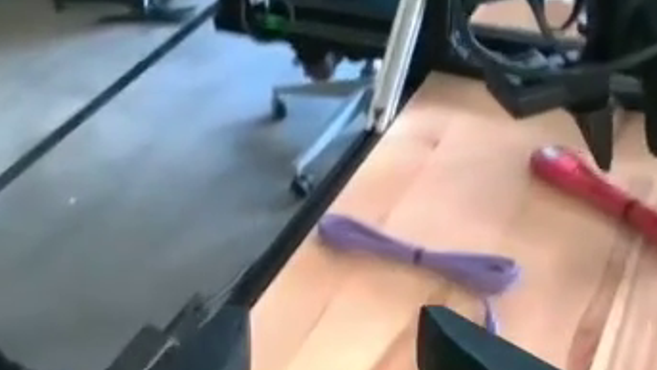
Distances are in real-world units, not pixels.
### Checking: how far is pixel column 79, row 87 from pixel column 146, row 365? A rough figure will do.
My estimate is 228 centimeters.

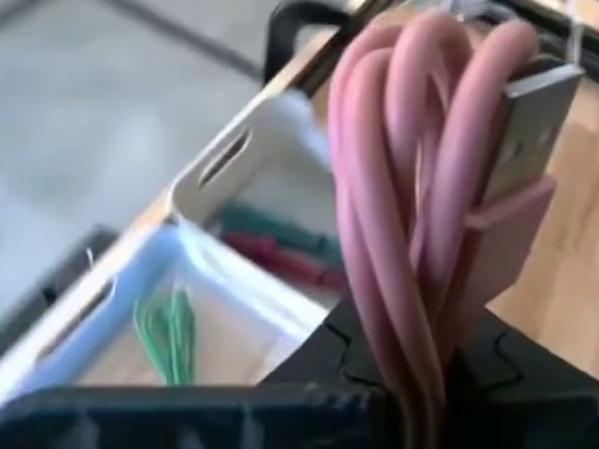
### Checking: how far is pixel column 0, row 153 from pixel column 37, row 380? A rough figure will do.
My estimate is 135 centimeters.

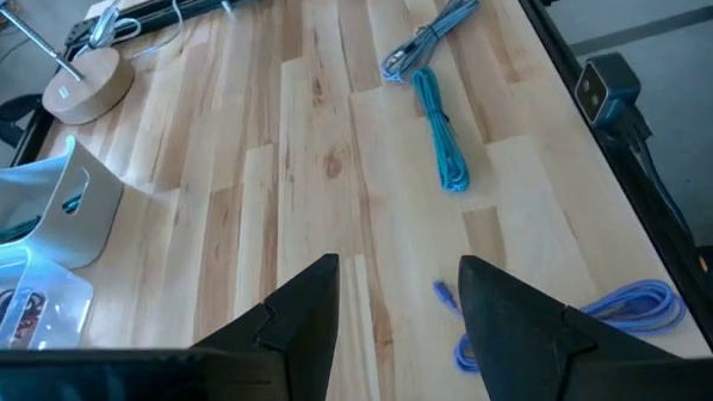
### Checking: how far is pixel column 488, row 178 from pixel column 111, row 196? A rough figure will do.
My estimate is 45 centimeters.

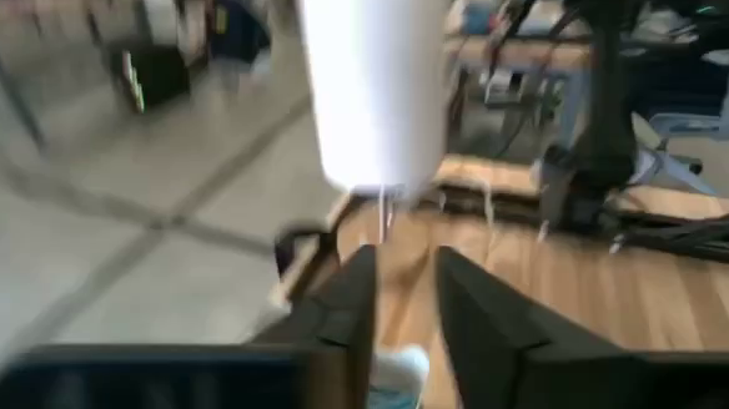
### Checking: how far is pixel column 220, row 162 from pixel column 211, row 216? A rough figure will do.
My estimate is 58 centimeters.

